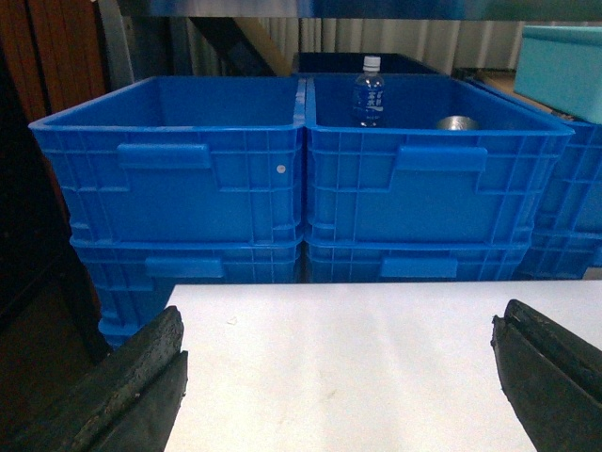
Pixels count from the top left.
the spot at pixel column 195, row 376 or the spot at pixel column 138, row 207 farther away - The spot at pixel column 138, row 207.
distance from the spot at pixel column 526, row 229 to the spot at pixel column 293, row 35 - 1545 mm.
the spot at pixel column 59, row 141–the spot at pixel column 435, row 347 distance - 484 mm.
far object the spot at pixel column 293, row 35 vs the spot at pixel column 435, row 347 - The spot at pixel column 293, row 35.
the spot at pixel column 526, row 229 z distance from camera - 508 mm.
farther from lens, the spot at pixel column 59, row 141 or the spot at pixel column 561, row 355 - The spot at pixel column 59, row 141.
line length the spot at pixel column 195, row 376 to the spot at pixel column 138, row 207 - 219 mm.
